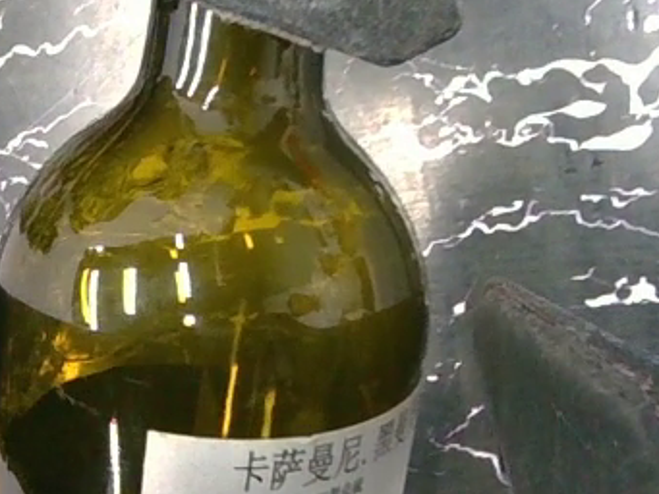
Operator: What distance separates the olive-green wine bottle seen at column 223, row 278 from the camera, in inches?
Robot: The depth is 4.3 inches.
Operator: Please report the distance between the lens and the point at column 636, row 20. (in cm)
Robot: 34.8 centimeters.
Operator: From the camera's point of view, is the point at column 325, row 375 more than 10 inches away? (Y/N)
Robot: N.
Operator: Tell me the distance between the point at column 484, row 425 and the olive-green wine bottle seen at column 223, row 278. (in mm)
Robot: About 298 millimeters, straight-line.
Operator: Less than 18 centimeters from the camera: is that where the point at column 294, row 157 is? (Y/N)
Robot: Y.
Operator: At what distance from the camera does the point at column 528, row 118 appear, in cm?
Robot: The point at column 528, row 118 sits about 36.4 centimeters away.
